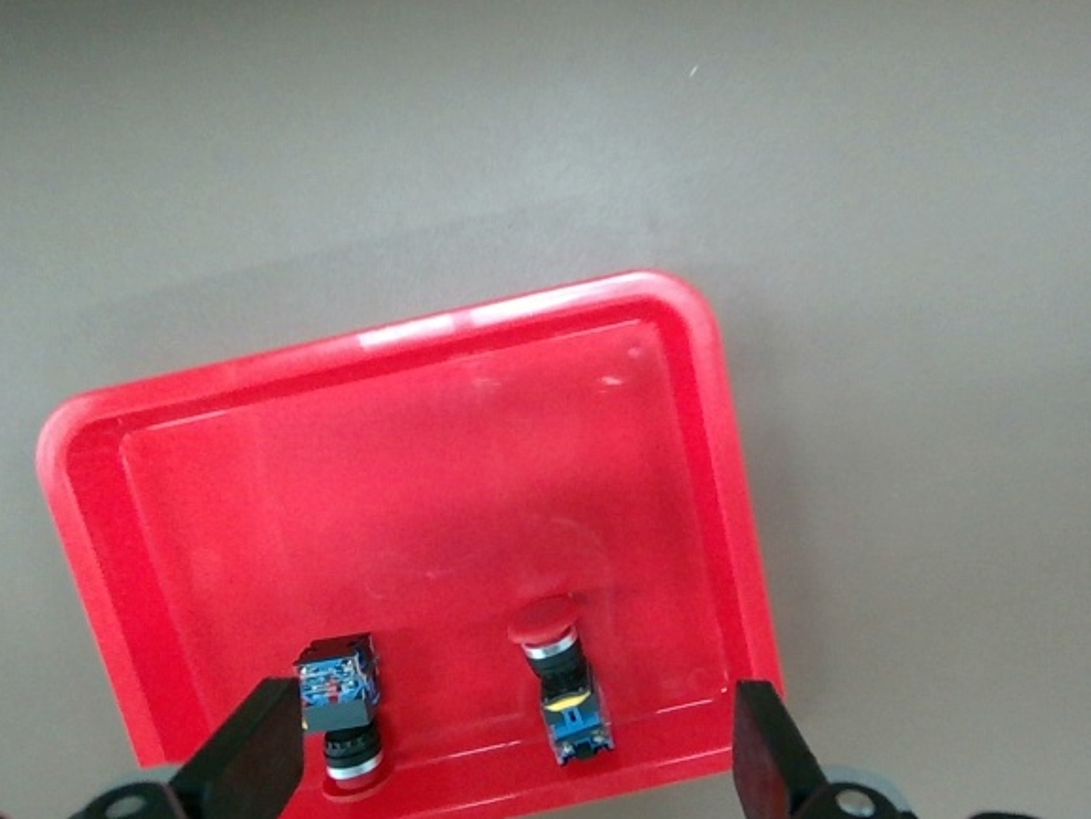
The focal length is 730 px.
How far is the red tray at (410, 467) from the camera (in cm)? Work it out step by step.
Physical span ≈ 33.0 cm
Edges: (98, 647), (751, 506)
Span in pixels = √((751 − 98)² + (647 − 506)²) = 668 px
Depth = focal length × physical span / span in pixels = 730 × 33.0 / 668 = 36.1 cm
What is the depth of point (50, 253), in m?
0.357
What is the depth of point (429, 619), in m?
0.393
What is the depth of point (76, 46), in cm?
34.3
